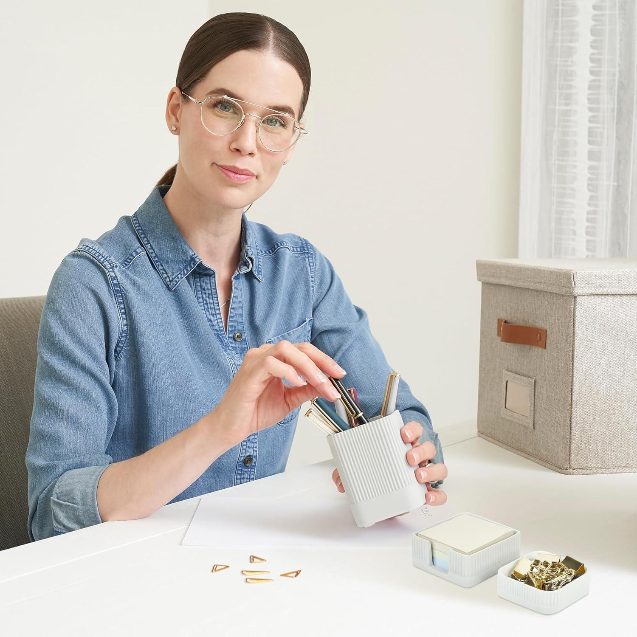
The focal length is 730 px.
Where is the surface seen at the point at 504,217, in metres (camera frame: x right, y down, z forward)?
(0.47, -0.26, 1.83)

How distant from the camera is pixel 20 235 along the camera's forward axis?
1.92 meters

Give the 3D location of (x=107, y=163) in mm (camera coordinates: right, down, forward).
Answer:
(-614, -451, 2113)

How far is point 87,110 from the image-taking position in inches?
80.4

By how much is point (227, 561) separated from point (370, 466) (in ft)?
0.50

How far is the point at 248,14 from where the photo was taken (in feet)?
3.13

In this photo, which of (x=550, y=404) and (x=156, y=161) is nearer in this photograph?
(x=550, y=404)

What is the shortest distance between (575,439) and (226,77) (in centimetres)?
62

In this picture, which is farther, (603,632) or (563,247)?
(563,247)

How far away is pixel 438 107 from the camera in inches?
75.4

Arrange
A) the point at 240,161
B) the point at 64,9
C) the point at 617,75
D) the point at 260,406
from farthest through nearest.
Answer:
1. the point at 64,9
2. the point at 617,75
3. the point at 240,161
4. the point at 260,406

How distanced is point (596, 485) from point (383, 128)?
4.67ft

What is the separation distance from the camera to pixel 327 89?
213 centimetres

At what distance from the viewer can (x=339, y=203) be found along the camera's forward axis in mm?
2162

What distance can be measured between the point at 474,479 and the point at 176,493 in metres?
0.35

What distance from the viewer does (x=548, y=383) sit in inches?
35.3

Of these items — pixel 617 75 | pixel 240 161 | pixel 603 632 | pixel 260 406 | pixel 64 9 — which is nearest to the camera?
pixel 603 632

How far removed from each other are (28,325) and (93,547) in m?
0.53

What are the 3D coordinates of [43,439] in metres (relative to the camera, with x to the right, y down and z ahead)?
(-0.29, 0.13, 0.78)

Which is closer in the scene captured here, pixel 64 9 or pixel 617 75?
pixel 617 75

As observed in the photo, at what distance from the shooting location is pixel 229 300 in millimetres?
1008

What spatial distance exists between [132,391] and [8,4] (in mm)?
1407

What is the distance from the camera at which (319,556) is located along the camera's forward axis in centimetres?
64
